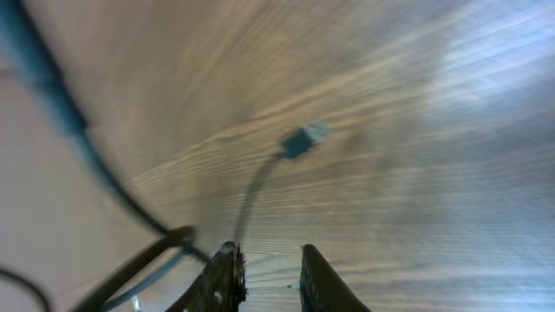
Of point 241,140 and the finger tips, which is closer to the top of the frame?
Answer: point 241,140
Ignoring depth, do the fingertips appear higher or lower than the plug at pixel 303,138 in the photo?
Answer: lower
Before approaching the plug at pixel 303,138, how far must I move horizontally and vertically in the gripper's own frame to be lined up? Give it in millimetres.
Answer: right 26, down 28
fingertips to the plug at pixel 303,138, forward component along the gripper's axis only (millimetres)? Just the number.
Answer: 185
